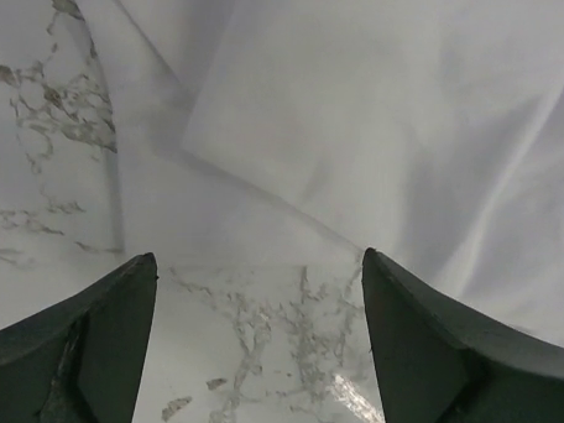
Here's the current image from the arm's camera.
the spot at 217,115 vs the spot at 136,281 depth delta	5.1 centimetres
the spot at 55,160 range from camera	16.6 centimetres
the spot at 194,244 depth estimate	18.9 centimetres
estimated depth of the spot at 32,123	16.1 centimetres
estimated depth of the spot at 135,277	12.3 centimetres
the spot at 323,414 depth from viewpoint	23.3 centimetres
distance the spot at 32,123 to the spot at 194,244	7.2 centimetres
